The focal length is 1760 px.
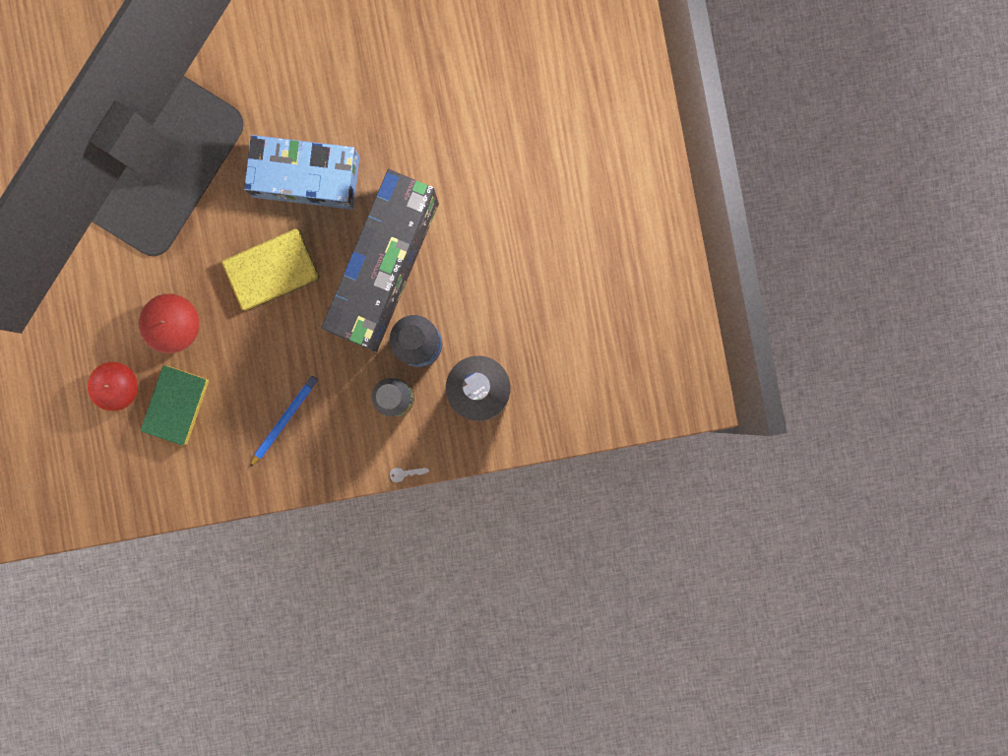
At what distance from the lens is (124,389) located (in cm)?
218.5

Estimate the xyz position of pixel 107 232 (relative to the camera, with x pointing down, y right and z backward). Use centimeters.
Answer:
(-18.5, -50.6, -224.2)

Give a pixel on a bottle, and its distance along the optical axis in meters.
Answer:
(415, 341), 2.056 meters

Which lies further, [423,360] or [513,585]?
[513,585]

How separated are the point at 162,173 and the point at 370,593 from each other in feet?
3.241

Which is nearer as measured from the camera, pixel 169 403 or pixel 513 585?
pixel 169 403

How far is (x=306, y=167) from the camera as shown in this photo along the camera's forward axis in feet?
7.092

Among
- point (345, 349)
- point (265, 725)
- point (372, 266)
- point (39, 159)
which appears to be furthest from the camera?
point (265, 725)

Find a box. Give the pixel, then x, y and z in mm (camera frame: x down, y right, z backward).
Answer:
[301,171], at (-254, -249, -2162)

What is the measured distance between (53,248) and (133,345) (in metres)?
0.206

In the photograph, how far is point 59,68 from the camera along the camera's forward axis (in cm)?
224.7

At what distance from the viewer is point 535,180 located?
2.243m

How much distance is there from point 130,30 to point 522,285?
2.011 ft

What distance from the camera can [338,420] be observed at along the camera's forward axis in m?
2.236

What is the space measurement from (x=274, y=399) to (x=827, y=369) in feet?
3.672

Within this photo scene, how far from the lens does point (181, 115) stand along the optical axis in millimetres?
2235

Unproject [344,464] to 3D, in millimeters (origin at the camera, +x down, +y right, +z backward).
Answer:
(110, -204, -2235)

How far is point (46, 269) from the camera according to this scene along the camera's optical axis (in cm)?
209.8

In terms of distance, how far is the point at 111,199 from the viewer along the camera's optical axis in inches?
87.90
